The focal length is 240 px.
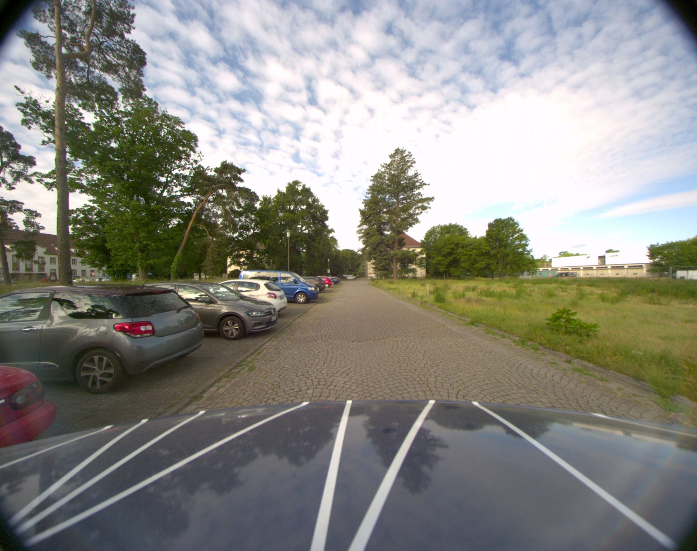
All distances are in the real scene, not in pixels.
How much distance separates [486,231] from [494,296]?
32.8m

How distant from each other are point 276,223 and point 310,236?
9.83m

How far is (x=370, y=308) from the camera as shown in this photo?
12.3 meters

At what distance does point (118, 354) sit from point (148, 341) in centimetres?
35

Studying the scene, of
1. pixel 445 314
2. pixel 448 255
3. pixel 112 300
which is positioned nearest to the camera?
pixel 112 300

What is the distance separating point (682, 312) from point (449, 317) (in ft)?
30.2

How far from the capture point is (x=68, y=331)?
3348 mm

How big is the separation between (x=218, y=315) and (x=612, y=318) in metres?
13.0

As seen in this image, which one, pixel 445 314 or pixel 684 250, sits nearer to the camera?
pixel 445 314

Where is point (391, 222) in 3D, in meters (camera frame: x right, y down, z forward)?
(9.69, -13.00, 57.02)

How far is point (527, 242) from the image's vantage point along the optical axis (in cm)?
4127

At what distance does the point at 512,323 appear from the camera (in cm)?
725

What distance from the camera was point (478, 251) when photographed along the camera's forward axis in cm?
5171

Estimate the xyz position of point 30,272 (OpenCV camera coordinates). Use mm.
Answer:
(-95115, -1694, 72867)

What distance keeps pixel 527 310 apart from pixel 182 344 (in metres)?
11.7

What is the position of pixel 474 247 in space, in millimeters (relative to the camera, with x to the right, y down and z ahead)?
(27129, -6697, 53392)

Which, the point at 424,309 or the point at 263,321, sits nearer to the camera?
the point at 263,321

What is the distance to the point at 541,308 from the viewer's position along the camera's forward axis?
10.8 m

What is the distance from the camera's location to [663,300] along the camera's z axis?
10.8 m

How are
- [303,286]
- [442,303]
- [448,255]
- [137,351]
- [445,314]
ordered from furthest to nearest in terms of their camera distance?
[448,255], [303,286], [442,303], [445,314], [137,351]

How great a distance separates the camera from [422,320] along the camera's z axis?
9259mm

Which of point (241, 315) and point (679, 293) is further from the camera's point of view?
point (679, 293)

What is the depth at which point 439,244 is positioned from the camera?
60.5m
